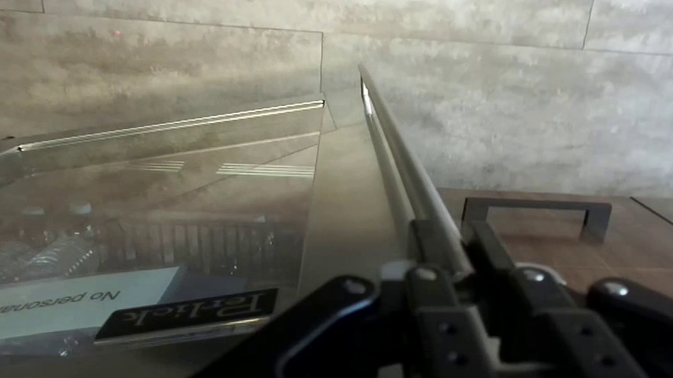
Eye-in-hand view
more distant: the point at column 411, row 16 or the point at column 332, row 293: the point at column 411, row 16
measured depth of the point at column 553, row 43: 34 inches
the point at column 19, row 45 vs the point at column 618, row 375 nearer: the point at column 618, row 375
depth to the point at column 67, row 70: 35 inches
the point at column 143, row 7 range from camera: 33 inches
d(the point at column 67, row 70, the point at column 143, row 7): 7 inches
